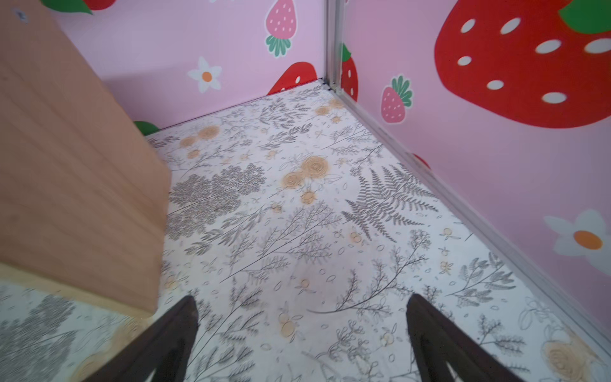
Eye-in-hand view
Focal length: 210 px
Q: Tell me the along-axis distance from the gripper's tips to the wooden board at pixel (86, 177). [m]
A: 0.104 m
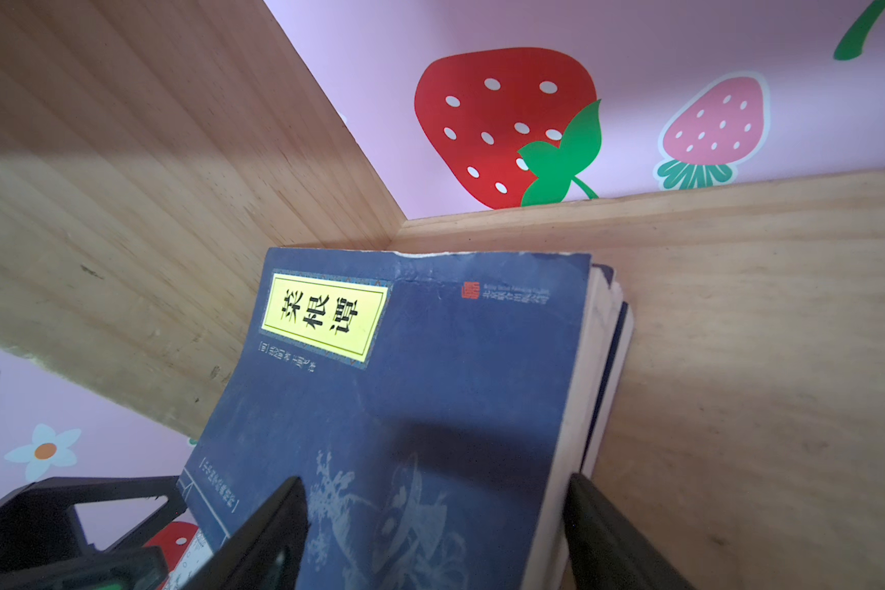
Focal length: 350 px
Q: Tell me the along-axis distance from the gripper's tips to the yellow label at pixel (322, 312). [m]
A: 0.080 m
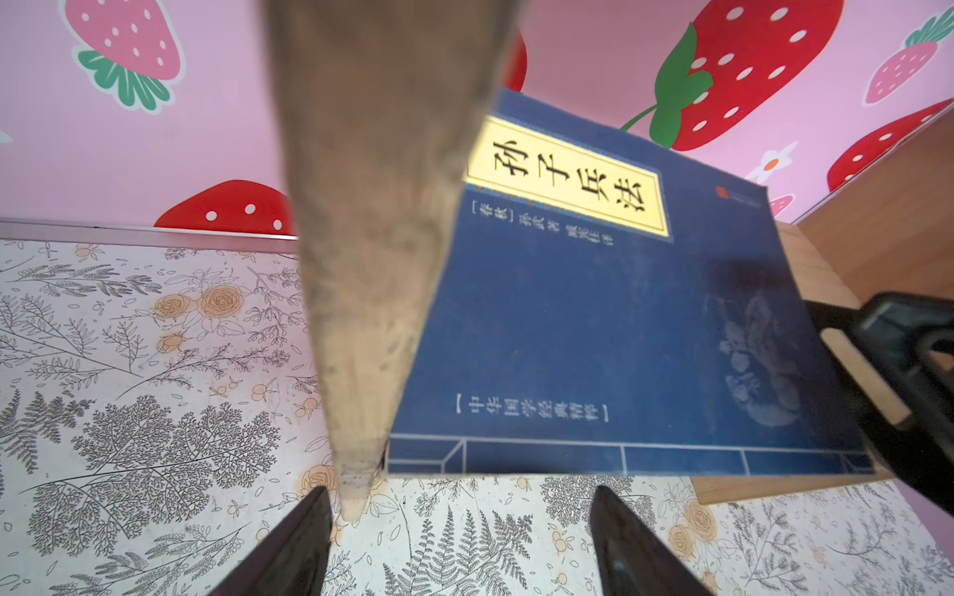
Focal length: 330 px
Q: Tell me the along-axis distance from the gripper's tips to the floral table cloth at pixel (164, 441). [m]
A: 0.145 m
